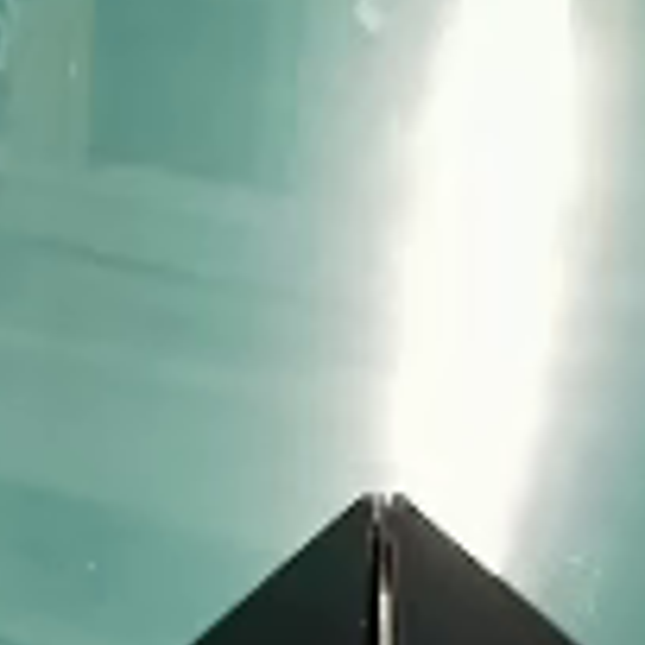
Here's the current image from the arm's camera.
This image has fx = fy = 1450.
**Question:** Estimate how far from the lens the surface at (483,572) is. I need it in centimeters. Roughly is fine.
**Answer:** 14 centimeters

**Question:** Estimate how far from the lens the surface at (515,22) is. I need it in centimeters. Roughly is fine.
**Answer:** 34 centimeters

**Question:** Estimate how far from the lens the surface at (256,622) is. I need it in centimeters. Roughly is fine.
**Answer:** 13 centimeters

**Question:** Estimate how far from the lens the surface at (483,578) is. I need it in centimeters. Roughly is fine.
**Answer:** 14 centimeters

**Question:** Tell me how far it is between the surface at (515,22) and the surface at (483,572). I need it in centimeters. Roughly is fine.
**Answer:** 22 centimeters

